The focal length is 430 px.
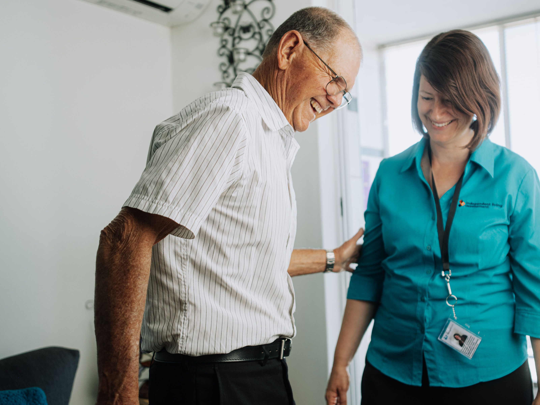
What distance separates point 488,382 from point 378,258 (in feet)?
1.52

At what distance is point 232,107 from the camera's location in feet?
2.56

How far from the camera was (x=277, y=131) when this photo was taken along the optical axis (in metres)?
1.02

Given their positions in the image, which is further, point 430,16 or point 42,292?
point 430,16

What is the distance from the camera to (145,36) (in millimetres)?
2414

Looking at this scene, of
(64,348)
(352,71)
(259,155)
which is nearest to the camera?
(259,155)

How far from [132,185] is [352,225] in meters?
1.20

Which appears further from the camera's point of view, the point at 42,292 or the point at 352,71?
the point at 42,292

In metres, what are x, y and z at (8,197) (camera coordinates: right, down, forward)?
(-1.12, -0.02, 1.82)

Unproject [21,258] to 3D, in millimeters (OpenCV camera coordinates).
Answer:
(-1080, 245, 1850)

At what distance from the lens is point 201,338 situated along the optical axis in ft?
2.80

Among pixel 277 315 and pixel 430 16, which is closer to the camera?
pixel 277 315

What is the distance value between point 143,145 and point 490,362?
1.95 m

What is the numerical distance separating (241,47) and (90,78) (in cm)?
78

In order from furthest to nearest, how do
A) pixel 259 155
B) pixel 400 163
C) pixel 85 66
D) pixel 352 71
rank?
pixel 85 66
pixel 400 163
pixel 352 71
pixel 259 155

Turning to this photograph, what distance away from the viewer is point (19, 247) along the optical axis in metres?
1.85

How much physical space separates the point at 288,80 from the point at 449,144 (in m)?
0.55

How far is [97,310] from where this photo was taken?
67 cm

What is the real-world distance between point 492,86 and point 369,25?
1.75 m

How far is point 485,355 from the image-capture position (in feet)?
3.71

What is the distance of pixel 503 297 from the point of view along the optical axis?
1.17 metres

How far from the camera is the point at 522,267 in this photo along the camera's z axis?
1.13m

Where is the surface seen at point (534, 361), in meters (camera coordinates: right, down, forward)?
(0.73, 0.44, 1.18)
